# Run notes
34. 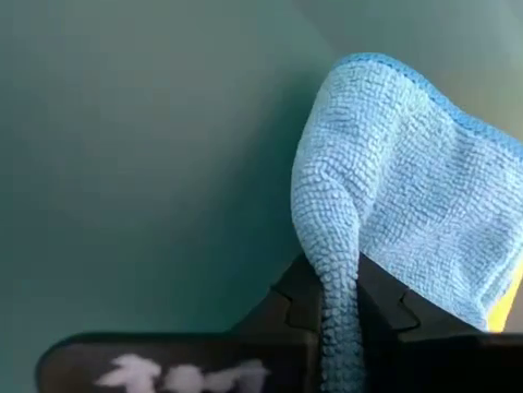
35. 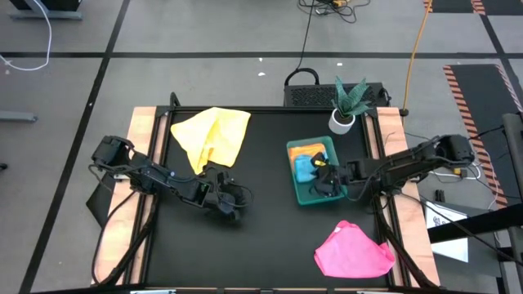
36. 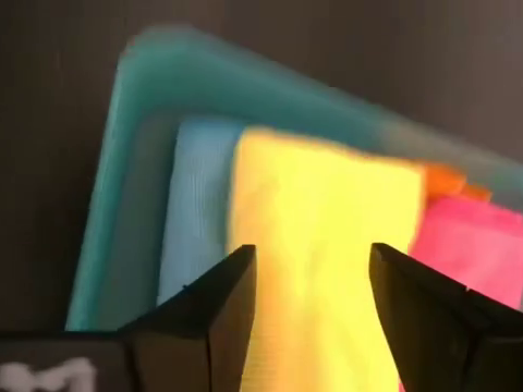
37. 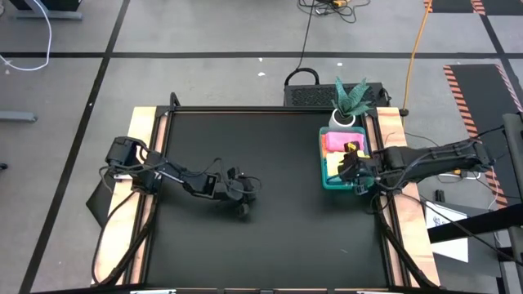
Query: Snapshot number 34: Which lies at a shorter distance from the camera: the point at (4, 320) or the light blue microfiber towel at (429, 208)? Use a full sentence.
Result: Between the point at (4, 320) and the light blue microfiber towel at (429, 208), the one closer to the camera is the point at (4, 320).
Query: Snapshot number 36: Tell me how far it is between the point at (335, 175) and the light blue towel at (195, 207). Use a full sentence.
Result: The distance separating the point at (335, 175) and the light blue towel at (195, 207) is roughly 5.7cm.
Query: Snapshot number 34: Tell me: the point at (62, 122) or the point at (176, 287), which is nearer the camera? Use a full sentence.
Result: Comparing how far the point at (62, 122) and the point at (176, 287) are from the camera, the nearer is the point at (62, 122).
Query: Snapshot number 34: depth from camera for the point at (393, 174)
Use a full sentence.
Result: The z-distance from the camera to the point at (393, 174) is 10.9cm.
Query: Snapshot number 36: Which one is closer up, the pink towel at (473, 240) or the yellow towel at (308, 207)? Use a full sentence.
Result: When the pink towel at (473, 240) and the yellow towel at (308, 207) are compared by distance to the camera, the closer is the yellow towel.
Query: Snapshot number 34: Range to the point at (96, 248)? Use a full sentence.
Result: The point at (96, 248) has a depth from the camera of 9.9cm.
